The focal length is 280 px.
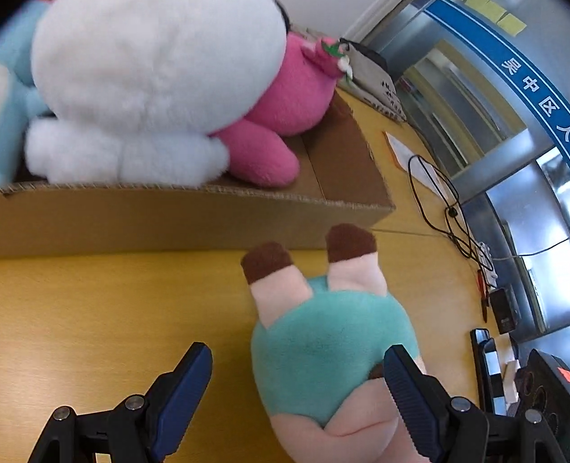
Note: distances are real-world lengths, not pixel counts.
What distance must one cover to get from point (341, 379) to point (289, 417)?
34mm

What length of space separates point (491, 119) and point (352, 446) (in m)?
0.791

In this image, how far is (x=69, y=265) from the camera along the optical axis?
0.490ft

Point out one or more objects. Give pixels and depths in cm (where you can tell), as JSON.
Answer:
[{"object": "large white plush animal", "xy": [151, 72], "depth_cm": 9.3}, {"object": "yellow wooden worktop", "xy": [70, 320], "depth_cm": 13.4}, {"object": "black cable", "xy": [440, 203]}]

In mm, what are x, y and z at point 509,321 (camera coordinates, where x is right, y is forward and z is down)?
(479, 420, 173)

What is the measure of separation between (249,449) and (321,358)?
10.4 cm

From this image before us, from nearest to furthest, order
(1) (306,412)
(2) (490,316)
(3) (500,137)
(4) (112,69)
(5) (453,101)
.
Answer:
(4) (112,69)
(1) (306,412)
(2) (490,316)
(3) (500,137)
(5) (453,101)

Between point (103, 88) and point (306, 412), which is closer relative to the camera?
point (103, 88)

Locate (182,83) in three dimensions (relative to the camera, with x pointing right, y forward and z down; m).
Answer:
(-0.045, 0.104, -0.067)

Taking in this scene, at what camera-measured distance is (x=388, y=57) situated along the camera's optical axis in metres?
0.804

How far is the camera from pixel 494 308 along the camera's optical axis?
17.95 inches

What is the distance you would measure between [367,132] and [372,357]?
46.6 centimetres

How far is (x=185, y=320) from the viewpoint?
0.581 ft

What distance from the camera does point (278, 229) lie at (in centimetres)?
20.1

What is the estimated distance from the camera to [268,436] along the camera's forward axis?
6.27 inches

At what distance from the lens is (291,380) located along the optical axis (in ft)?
0.394

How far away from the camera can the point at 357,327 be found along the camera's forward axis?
12.4cm

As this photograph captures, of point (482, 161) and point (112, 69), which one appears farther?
point (482, 161)
